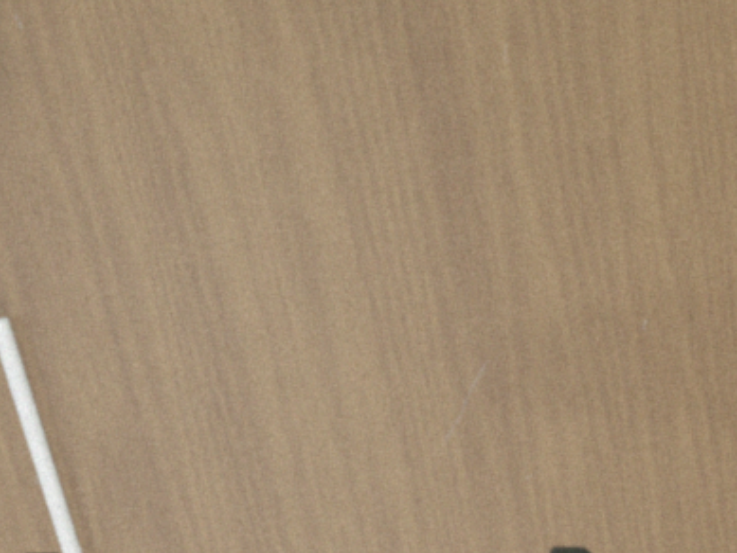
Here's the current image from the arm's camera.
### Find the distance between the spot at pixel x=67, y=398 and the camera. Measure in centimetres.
19.2 centimeters.

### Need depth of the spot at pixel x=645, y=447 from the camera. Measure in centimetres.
About 22.4 centimeters from the camera.

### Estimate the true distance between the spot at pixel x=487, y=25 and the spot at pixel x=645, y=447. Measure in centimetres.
About 11.1 centimeters, straight-line.

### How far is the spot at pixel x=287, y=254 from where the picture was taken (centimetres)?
19.8 centimeters or so.

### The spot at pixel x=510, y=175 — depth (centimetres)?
It's 20.6 centimeters away.

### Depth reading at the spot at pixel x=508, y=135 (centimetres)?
I'd estimate 20.4 centimeters.

